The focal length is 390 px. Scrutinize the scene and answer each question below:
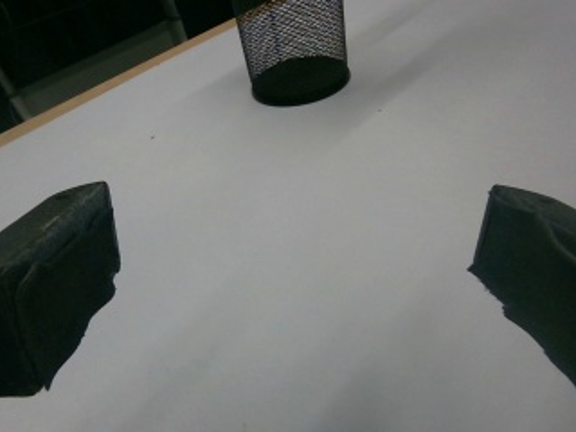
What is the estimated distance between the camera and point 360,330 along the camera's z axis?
15.6 cm

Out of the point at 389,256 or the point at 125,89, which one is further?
the point at 125,89

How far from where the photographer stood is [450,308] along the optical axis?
157mm

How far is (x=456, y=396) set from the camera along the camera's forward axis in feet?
0.433

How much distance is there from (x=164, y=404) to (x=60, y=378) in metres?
0.052

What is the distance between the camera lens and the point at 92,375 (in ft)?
0.524

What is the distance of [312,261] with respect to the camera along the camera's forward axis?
0.610 ft

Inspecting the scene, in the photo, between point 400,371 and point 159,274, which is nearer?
point 400,371

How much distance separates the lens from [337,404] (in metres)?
0.136

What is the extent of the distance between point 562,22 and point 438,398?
346 mm

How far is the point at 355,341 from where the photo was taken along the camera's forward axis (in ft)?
0.500

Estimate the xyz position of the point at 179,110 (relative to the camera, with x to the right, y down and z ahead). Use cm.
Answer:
(-9.7, -9.4, 34.2)

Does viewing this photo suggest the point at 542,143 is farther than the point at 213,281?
Yes

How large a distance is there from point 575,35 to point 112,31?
1.808 metres

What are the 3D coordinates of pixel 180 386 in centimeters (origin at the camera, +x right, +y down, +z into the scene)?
(-4.2, 6.6, 15.0)

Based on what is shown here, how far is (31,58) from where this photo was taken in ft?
4.899
